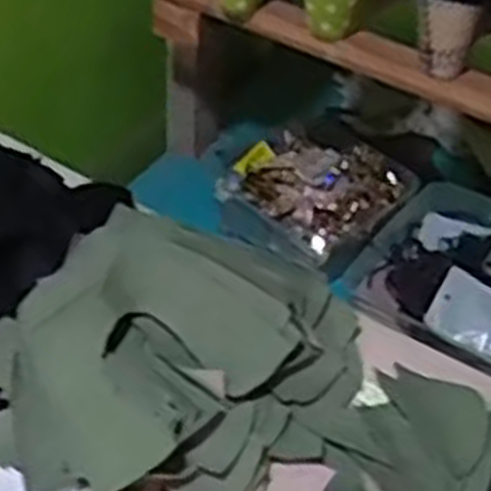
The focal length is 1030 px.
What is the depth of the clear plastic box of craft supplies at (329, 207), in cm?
100.1
